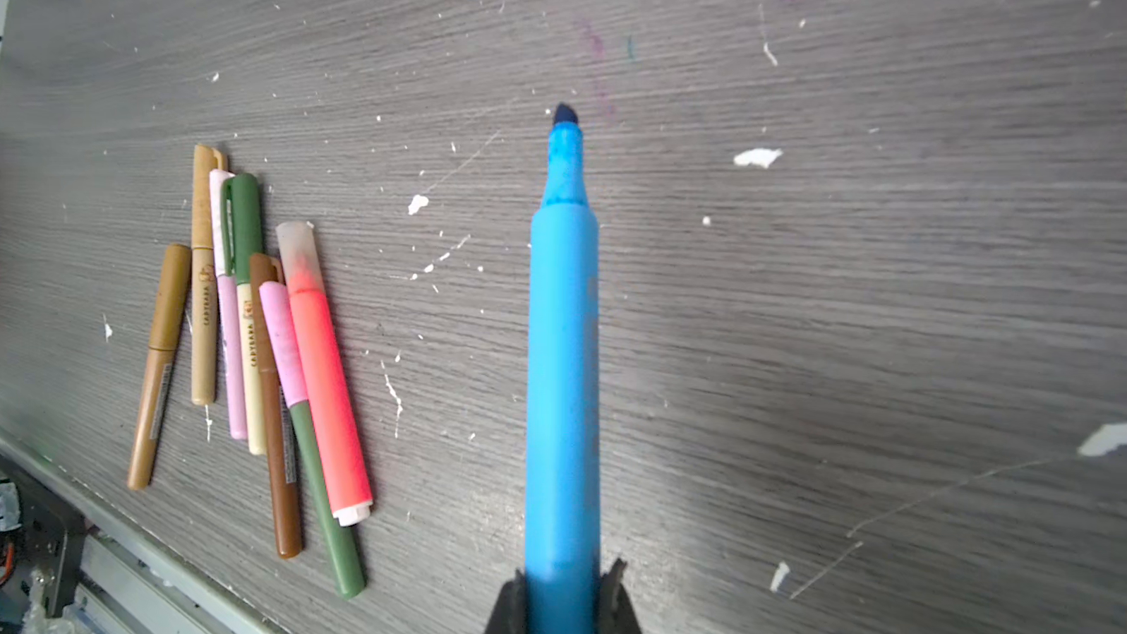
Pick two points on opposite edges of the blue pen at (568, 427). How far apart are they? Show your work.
Real span ≈ 1.3 cm
Edge pixels: (527, 427), (598, 427)
Span in the image = 598 − 527 = 71 px
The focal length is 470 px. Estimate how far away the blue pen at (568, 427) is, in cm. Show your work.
Depth = focal length × real span / span in the image = 470 × 1.3 / 71 = 8.6 cm
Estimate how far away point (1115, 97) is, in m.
0.111
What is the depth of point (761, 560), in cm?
13.5
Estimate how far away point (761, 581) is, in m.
0.135
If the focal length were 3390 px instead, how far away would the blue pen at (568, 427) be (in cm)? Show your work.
Depth = focal length × real span / span in the image = 3390 × 1.3 / 71 = 62.1 cm
